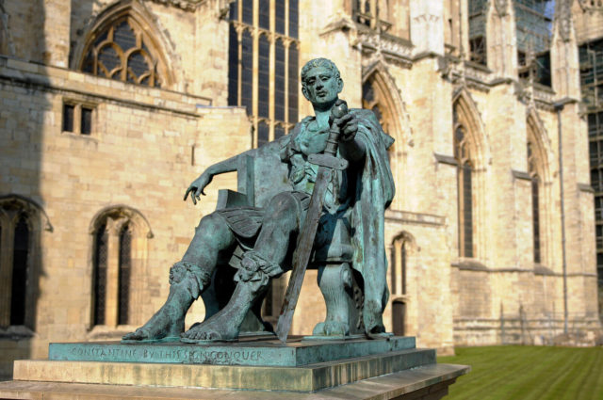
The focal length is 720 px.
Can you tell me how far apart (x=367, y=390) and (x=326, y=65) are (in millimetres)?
2017

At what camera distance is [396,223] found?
2495 cm

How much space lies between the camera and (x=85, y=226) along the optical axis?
49.5 feet

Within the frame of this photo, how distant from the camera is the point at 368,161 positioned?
172 inches

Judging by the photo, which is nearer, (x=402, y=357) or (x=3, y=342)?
(x=402, y=357)

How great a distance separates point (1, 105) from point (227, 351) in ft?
42.0

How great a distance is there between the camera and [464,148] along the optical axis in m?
36.5

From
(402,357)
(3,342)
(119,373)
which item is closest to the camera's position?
(119,373)

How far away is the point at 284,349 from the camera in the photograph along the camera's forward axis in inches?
121

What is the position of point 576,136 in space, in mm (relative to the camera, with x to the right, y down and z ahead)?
(15484, -3559, 40812)

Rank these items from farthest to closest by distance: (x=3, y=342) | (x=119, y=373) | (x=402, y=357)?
(x=3, y=342)
(x=402, y=357)
(x=119, y=373)

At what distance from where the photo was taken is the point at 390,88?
3195 centimetres

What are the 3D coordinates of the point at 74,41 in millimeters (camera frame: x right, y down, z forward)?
(-6764, -4725, 21609)

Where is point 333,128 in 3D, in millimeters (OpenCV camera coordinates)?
(172, -390, 3945)

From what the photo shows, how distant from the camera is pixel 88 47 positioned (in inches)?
875

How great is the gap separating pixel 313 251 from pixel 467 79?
33.1 m

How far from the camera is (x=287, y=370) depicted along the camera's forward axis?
117 inches

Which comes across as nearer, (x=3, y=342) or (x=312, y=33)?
(x=3, y=342)

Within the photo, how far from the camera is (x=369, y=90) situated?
3219 cm

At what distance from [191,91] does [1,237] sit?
10391 millimetres

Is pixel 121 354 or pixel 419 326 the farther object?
pixel 419 326

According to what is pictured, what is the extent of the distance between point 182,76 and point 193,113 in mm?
6799

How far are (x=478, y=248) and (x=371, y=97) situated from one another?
372 inches
